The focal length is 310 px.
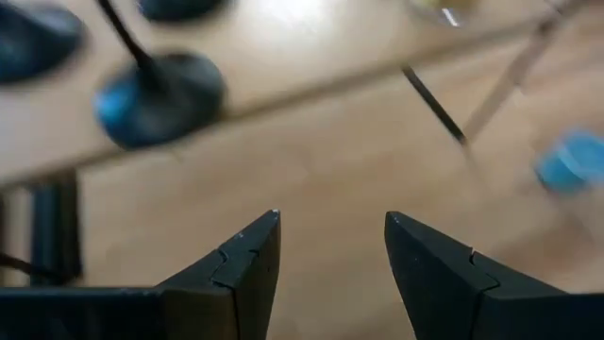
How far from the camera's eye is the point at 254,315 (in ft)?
0.233

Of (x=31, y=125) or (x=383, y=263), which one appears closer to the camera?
(x=31, y=125)

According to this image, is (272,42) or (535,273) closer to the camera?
(272,42)

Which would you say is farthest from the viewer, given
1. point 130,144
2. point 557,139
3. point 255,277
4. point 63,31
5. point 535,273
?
point 557,139

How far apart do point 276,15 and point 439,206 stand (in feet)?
0.737

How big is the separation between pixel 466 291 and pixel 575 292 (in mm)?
292

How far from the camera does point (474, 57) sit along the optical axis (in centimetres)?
39.5

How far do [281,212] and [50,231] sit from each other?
0.209 m

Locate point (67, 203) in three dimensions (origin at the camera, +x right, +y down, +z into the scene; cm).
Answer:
(-23.1, 3.0, 29.6)

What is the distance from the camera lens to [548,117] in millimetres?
349

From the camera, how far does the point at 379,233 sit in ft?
0.934

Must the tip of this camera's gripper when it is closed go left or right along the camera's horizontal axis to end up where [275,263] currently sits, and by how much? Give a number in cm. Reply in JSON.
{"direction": "left", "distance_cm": 1.9}

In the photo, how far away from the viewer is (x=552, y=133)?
0.338 meters

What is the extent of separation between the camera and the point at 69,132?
16.0cm

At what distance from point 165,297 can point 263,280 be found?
0.046 m

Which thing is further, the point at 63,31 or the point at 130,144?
the point at 63,31

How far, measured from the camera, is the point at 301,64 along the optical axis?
182mm

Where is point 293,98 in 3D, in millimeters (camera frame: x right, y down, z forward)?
(-6, -42, 173)

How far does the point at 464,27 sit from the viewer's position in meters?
0.196

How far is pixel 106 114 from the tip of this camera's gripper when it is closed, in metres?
0.135

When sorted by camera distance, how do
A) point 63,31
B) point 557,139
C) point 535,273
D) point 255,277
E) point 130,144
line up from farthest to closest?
1. point 557,139
2. point 535,273
3. point 63,31
4. point 130,144
5. point 255,277

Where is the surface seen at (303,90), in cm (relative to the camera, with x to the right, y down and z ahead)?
(0.0, -4.7, 17.3)

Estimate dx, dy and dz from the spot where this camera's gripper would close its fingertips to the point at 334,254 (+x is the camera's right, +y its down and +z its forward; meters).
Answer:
(0.018, 0.054, 0.166)

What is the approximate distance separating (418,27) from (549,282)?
24.3 centimetres

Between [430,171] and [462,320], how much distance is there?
27.6cm

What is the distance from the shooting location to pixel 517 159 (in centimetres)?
32.2

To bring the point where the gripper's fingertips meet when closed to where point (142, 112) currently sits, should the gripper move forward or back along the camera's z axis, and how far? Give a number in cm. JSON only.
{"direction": "forward", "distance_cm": 4.9}
